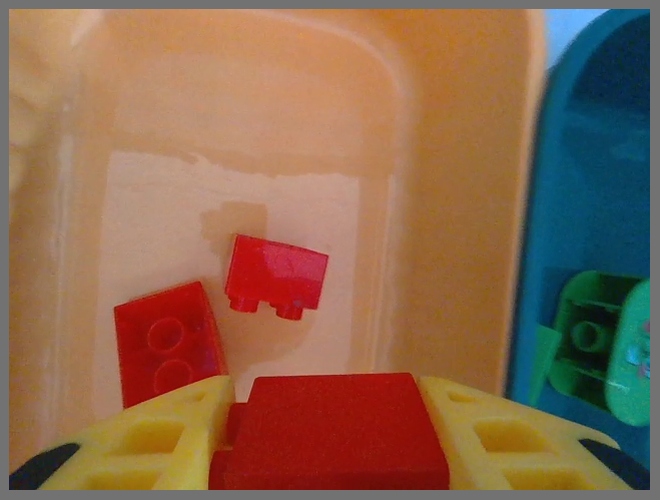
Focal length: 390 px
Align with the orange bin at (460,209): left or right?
Right.
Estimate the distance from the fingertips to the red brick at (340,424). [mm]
20 millimeters.
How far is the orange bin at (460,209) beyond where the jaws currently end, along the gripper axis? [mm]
62 millimeters.
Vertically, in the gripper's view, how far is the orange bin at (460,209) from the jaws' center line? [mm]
Up: 25 millimeters.
